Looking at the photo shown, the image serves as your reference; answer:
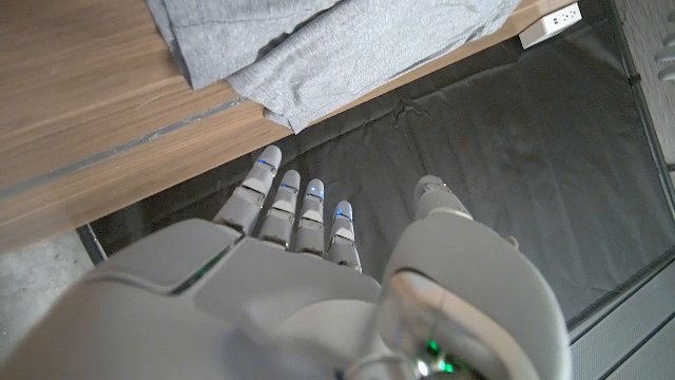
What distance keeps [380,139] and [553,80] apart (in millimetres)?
604

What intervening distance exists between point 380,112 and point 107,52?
543 millimetres

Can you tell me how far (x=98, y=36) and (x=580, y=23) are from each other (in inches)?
47.11

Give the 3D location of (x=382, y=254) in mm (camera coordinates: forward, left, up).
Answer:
(593, -125, -139)

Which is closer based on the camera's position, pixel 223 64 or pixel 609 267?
pixel 223 64

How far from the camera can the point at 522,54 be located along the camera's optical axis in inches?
27.99

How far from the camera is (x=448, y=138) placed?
0.646 metres

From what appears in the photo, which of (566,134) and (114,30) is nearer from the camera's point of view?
(114,30)

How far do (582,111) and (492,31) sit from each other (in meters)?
0.545

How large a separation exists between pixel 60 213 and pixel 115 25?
0.406m

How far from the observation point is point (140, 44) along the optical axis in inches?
6.53

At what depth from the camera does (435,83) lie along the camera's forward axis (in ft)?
2.131

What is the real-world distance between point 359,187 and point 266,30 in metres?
0.428

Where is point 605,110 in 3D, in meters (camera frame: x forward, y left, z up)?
(0.750, -0.875, 0.253)

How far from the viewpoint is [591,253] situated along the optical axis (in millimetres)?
711

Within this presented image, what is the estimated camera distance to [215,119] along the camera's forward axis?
12.75 inches

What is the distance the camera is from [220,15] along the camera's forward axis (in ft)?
0.537

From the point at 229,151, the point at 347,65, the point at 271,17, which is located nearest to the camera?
the point at 271,17

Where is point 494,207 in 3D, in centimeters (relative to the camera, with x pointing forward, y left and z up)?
(66.1, -45.5, -3.1)

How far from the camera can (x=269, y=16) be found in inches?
7.01

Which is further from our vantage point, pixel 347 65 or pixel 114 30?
pixel 347 65

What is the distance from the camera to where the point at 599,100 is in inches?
29.49

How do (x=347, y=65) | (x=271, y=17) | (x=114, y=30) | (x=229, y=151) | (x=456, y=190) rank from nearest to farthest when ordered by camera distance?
(x=114, y=30)
(x=271, y=17)
(x=347, y=65)
(x=229, y=151)
(x=456, y=190)
